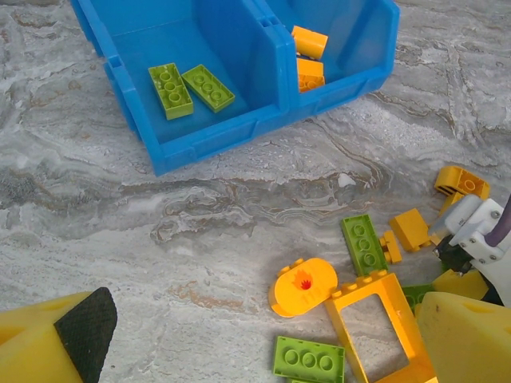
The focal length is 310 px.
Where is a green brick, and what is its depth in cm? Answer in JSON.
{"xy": [313, 362], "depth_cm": 28.0}
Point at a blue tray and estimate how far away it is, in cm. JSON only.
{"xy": [240, 37], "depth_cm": 33.4}
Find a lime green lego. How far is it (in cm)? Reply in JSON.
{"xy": [215, 95], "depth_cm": 37.9}
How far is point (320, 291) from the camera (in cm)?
28.3
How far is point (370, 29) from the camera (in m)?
0.374
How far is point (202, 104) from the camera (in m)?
0.380
